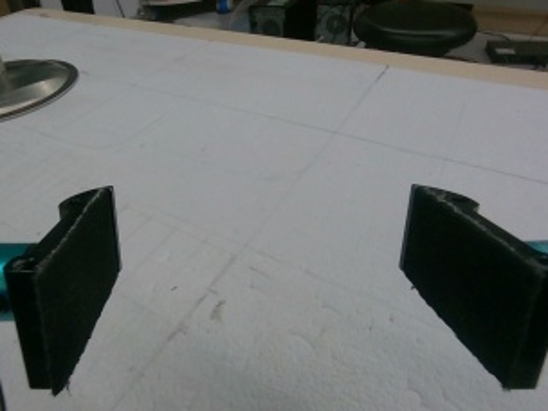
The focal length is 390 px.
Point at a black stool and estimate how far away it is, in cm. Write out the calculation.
Pixel: (411, 27)
Endpoints: (356, 22), (474, 32)
Span in pixels = √((474 − 356)² + (32 − 22)²) = 118 px
True span ≈ 29.0 cm
Depth = focal length × true span ÷ span in pixels = 390 × 29.0 ÷ 118 = 95.8 cm
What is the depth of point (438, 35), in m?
0.954
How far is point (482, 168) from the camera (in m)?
0.235
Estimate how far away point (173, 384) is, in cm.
15.1
